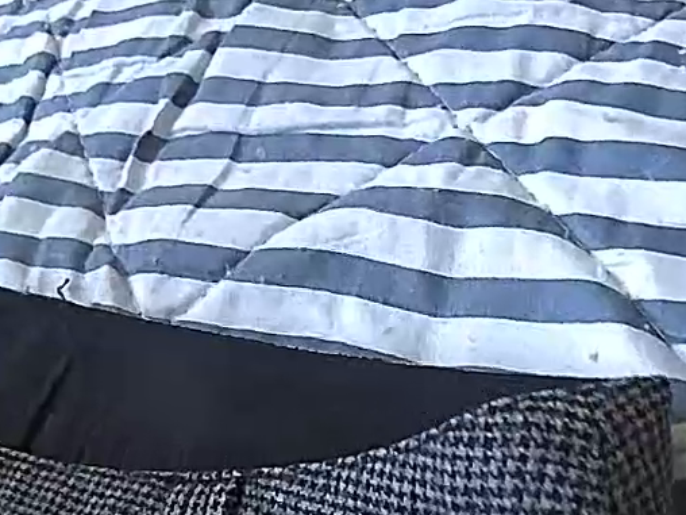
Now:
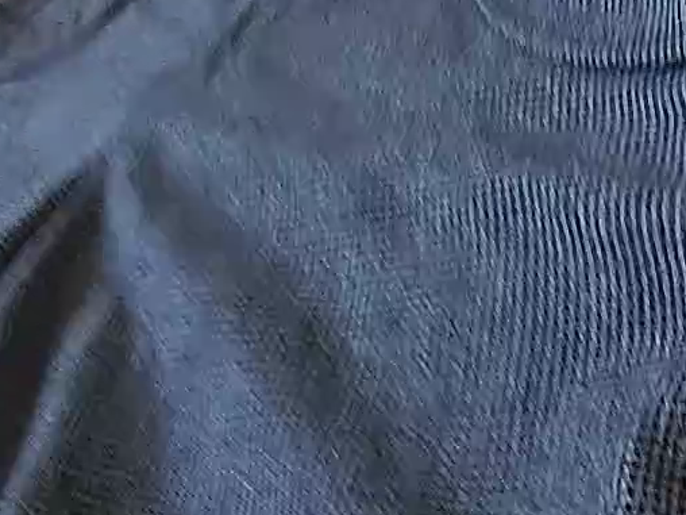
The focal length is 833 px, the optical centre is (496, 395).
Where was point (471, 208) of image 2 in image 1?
out of view
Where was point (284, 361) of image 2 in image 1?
out of view
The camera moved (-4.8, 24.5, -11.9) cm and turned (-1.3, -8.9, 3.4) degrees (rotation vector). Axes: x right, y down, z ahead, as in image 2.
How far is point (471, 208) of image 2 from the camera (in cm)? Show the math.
Match in image 1: out of view, so can't triangulate
Depth by eye ≈ 21.4 cm
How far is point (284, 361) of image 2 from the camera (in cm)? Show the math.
Match in image 1: out of view, so can't triangulate
Depth by eye ≈ 21.1 cm
